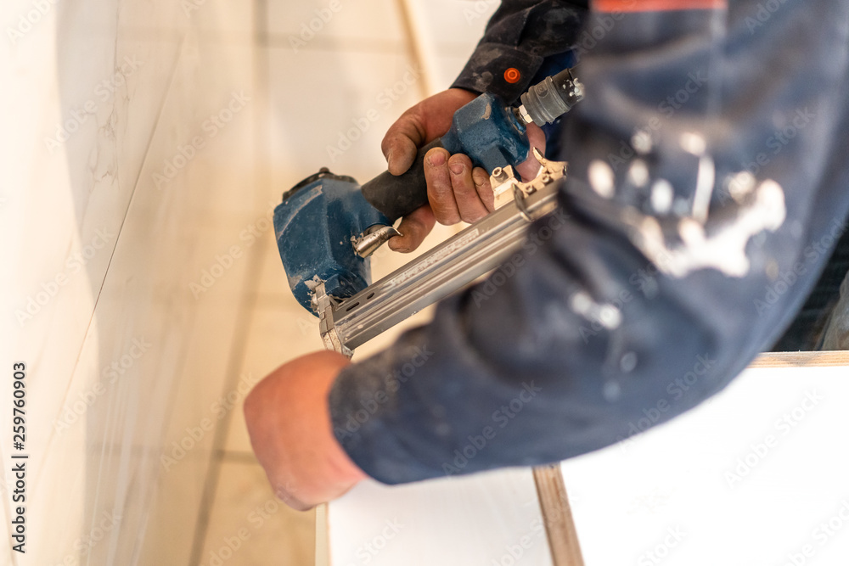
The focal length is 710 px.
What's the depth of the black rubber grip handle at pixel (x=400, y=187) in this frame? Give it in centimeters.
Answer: approximately 54.0 centimeters
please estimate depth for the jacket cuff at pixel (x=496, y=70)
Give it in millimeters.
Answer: approximately 564 millimeters
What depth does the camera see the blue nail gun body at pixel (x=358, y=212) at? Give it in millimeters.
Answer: approximately 542 millimeters
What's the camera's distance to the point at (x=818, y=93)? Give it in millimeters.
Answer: approximately 297 millimeters
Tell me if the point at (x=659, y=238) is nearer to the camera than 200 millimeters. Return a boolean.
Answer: false
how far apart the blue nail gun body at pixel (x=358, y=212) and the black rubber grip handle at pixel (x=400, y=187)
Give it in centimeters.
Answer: approximately 3.7 centimeters
